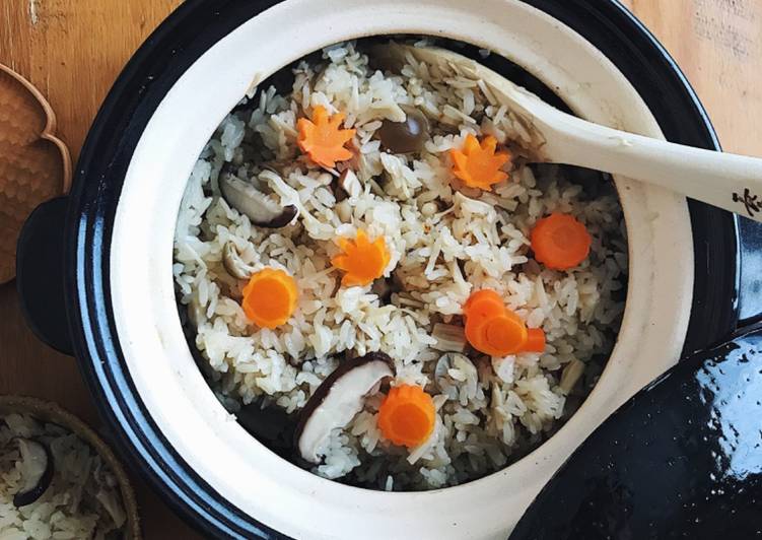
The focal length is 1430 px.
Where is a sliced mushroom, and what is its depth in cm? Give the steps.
Position in the image: (338, 402)
Endpoints: (298, 449), (381, 352)
Size in pixels = √((381 − 298)² + (449 − 352)²) = 128 px
Actual size ≈ 5.4 cm
Depth = focal length × actual size ÷ size in pixels = 1430 × 5.4 ÷ 128 = 60.3 cm
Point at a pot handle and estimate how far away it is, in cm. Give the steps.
Position in the image: (45, 274)
Endpoints: (43, 203), (49, 345)
Size in pixels = √((49 − 43)² + (345 − 203)²) = 142 px
Actual size ≈ 5.9 cm
Depth = focal length × actual size ÷ size in pixels = 1430 × 5.9 ÷ 142 = 59.4 cm
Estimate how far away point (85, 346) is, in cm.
56.3
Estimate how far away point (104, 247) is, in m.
0.571
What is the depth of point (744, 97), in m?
0.683
